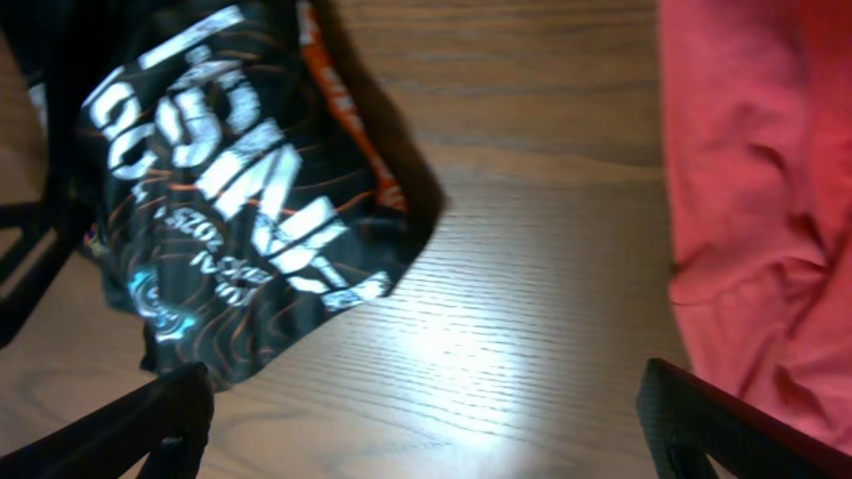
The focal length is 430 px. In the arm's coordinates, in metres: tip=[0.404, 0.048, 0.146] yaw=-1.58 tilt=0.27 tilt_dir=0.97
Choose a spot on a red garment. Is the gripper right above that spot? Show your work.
Red garment: at (755, 52)
Spot straight below the gripper: (487, 225)
Error right in the picture ≈ 0.111 m
Error up in the picture ≈ 0.086 m
Picture right, in the arm's axes = (cos(yaw), sin(yaw)) = (cos(-1.58), sin(-1.58)) = (-0.009, -1.000)
Picture up, in the arm's axes = (-sin(yaw), cos(yaw)) = (1.000, -0.009)
Move = error right × picture right + error up × picture up = 0.111 × (-0.009, -1.000) + 0.086 × (1.000, -0.009) = (0.085, -0.112) m
Goal = tip + move = (0.404, 0.048) + (0.085, -0.112) = (0.489, -0.064) m
Length of the move = √(0.085² + (-0.112)²) = 0.141 m
Lined up (within 0.02 m)? 0.141 ≥ 0.02, so no
